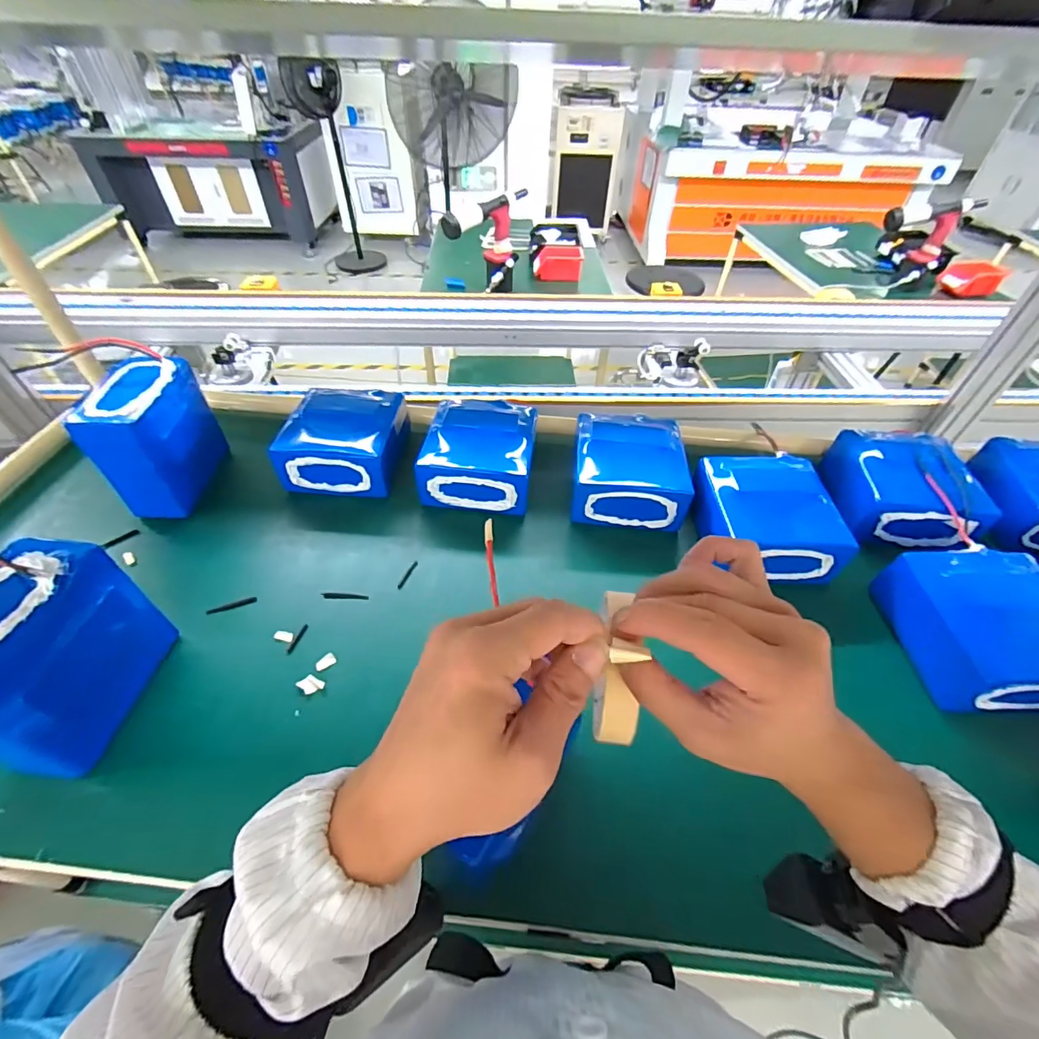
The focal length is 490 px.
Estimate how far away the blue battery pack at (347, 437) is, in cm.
69.0
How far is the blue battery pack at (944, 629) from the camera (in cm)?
50.5
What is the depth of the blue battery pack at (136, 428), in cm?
62.1
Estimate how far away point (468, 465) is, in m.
0.624
